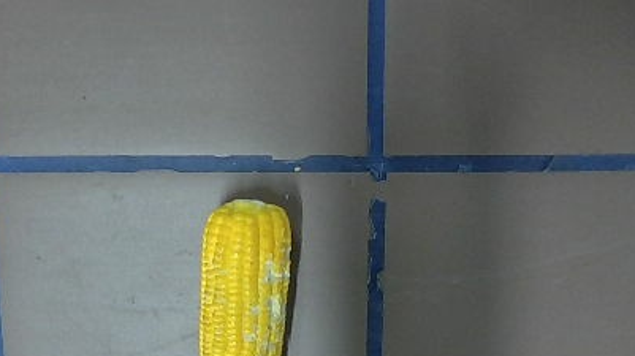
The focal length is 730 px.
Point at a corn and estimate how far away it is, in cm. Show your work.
Pixel: (247, 234)
Edges: (200, 345), (281, 349)
Apparent size = sqrt((281 - 200)**2 + (349 - 345)**2) = 81 px
Physical size ~ 4.7 cm
Depth = focal length * physical size / apparent size = 730 * 4.7 / 81 = 42.4 cm
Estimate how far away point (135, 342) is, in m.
0.463
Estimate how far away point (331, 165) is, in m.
0.438
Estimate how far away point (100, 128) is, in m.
0.435
